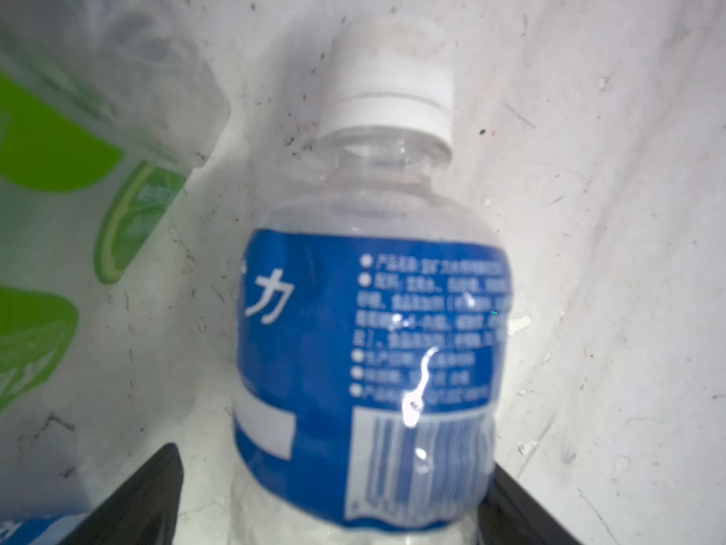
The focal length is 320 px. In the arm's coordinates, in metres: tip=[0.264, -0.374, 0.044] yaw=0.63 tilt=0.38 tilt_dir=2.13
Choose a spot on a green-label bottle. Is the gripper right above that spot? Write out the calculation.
Green-label bottle: at (23, 148)
Going straight down, the gripper lands at: (318, 420)
Gap right in the picture: about -0.047 m
Gap up in the picture: about 0.074 m
Picture right, in the arm's axes = (cos(yaw), sin(yaw)) = (cos(0.63), sin(0.63)) = (0.808, 0.589)
Picture up, in the arm's axes = (-sin(yaw), cos(yaw)) = (-0.589, 0.808)
Move = gap right * picture right + gap up * picture up = -0.047 * (0.808, 0.589) + 0.074 * (-0.589, 0.808) = (-0.082, 0.032) m
New position = tip + move = (0.264, -0.374) + (-0.082, 0.032) = (0.182, -0.342) m
Length of the move = sqrt((-0.082)^2 + 0.032^2) = 0.088 m
Lined up (within 0.02 m)? 0.088 >= 0.02, so no
